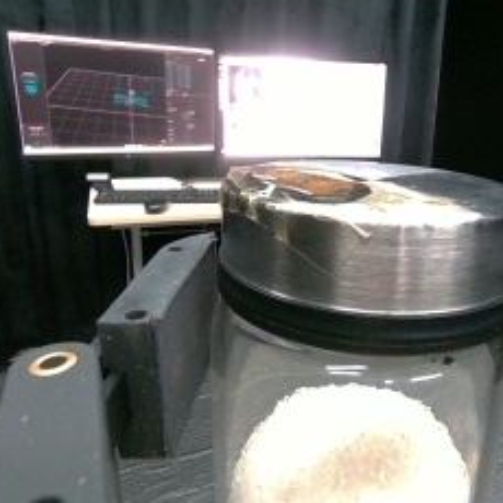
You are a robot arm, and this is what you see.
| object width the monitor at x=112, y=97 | 16 inches. |
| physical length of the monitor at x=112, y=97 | 27 inches. |
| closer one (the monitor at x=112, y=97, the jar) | The jar. |
